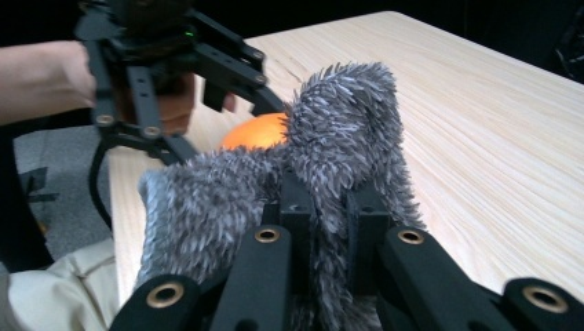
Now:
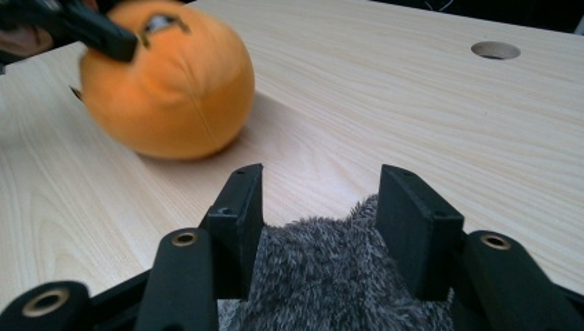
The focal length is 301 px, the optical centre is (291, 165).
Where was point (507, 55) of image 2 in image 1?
out of view
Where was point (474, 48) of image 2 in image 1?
out of view
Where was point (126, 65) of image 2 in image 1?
moved
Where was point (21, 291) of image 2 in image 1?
hidden
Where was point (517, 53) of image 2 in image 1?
out of view
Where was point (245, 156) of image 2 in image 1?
hidden
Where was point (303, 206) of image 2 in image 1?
hidden
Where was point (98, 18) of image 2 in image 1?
moved
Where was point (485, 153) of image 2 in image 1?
out of view
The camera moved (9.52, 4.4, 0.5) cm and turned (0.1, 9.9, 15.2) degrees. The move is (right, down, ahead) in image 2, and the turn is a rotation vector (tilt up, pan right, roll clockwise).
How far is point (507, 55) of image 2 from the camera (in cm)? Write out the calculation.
Match in image 1: out of view, so can't triangulate
Estimated depth ≈ 33.4 cm
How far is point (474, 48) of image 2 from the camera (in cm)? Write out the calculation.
Match in image 1: out of view, so can't triangulate
Estimated depth ≈ 35.3 cm
